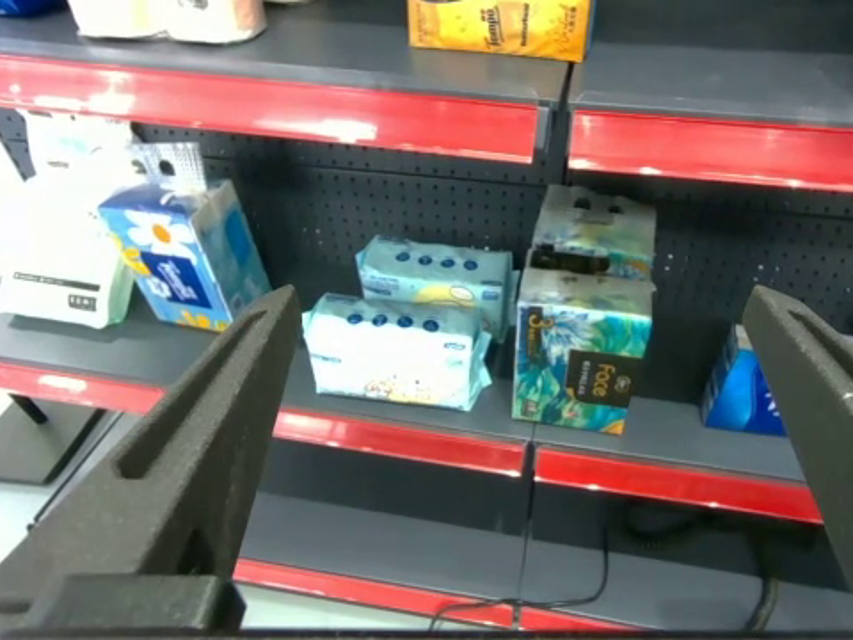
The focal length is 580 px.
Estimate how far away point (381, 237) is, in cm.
82.7
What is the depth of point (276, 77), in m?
0.43
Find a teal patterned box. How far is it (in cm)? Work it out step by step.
Pixel: (583, 326)
Edges: (517, 337), (641, 359)
Size in the image = √((641 - 517)² + (359 - 337)²) = 126 px
Physical size ≈ 13.0 cm
Distance from the camera = focal length × physical size / size in the image = 580 × 13.0 / 126 = 59.8 cm
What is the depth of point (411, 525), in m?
0.99
